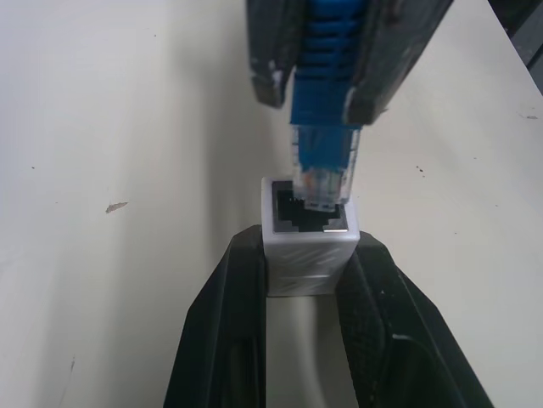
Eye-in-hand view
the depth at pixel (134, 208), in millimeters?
114
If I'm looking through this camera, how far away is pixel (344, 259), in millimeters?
78
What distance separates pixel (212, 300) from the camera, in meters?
0.066
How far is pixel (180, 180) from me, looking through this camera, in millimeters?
121
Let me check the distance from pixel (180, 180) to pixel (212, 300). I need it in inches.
2.6
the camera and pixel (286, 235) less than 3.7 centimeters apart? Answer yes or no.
No
